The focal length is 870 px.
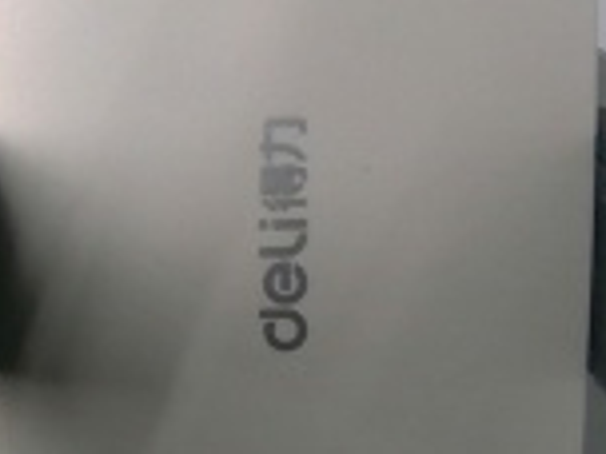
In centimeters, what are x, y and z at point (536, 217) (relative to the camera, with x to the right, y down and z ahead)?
(2.3, -0.1, 9.0)

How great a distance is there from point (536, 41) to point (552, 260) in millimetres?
22

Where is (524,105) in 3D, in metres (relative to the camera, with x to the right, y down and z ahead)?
(0.022, -0.012, 0.089)

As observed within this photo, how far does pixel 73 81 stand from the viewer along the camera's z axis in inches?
3.50

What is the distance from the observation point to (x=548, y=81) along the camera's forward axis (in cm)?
8.9

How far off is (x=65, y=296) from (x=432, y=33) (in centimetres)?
4.7

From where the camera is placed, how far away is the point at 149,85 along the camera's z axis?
0.292 feet

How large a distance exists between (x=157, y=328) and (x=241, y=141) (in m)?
0.02

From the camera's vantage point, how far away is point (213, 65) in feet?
0.29

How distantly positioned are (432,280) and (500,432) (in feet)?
0.06

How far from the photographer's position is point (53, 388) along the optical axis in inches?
3.66

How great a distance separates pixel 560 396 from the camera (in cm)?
9.3

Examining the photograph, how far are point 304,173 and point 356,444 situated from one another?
0.03 metres

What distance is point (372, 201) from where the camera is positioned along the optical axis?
90 millimetres

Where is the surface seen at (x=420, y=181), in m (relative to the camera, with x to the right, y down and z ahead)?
(0.012, -0.005, 0.090)

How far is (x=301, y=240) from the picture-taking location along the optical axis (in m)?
0.09

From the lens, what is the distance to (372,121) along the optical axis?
0.292 ft

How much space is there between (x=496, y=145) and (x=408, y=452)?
0.03 m
